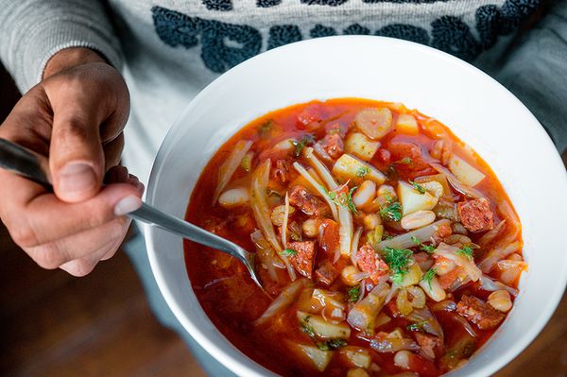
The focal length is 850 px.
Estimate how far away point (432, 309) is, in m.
0.386
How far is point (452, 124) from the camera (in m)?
0.434
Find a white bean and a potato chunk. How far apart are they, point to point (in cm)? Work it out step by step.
White bean: pixel (417, 219), depth ≈ 39.8 cm
Potato chunk: pixel (355, 170), depth ≈ 41.9 cm
Difference in the image plane ≈ 3.6 cm
Depth difference = 41.9 - 39.8 = 2.1 cm
Distance = √(difference in the image plane² + depth difference²) = √(3.6² + 2.1²) = 4.2 cm
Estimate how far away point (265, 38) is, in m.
0.488
